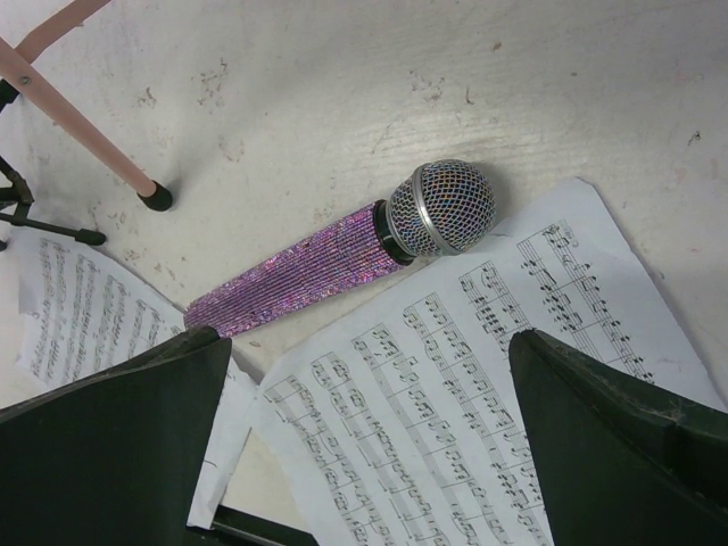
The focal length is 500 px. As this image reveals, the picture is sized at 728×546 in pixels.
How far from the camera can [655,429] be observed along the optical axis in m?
0.072

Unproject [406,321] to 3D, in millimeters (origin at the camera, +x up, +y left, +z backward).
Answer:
(-31, -27, -313)

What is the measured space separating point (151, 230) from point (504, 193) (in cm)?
29.2

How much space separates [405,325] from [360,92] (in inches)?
5.78

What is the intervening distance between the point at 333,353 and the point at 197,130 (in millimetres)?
193

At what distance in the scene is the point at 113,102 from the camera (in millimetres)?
407

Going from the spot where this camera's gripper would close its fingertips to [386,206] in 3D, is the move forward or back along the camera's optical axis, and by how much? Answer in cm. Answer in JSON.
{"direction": "forward", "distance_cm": 11.9}

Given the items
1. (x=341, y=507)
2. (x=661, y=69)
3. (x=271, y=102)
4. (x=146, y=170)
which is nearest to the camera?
(x=661, y=69)

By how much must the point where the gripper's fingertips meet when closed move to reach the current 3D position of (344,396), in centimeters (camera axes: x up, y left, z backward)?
(-6.9, 1.4, -19.8)

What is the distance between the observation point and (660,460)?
0.071 meters

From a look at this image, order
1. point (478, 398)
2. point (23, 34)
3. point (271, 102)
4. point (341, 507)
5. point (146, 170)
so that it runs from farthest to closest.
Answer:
point (23, 34) → point (146, 170) → point (341, 507) → point (271, 102) → point (478, 398)

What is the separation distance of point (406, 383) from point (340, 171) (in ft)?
0.472

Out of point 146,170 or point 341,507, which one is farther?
point 146,170

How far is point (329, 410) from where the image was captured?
1.166 feet

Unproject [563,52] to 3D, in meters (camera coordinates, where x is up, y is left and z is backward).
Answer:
(0.110, -0.100, -0.242)

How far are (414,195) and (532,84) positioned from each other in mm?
86

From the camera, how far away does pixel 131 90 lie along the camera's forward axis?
39.3cm

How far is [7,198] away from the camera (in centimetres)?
45.9

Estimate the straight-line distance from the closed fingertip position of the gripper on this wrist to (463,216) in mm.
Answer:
112

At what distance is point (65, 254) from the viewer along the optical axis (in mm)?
473

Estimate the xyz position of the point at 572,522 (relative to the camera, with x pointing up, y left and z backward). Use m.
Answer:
(-0.053, -0.045, -0.104)

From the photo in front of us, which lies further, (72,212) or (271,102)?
(72,212)

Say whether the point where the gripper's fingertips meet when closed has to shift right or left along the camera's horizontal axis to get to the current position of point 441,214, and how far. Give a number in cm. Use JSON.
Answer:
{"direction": "right", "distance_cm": 3.7}

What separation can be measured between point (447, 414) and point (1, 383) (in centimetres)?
56.6

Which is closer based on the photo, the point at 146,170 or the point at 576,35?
the point at 576,35

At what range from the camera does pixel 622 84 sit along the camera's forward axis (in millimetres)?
233

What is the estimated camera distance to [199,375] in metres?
0.129
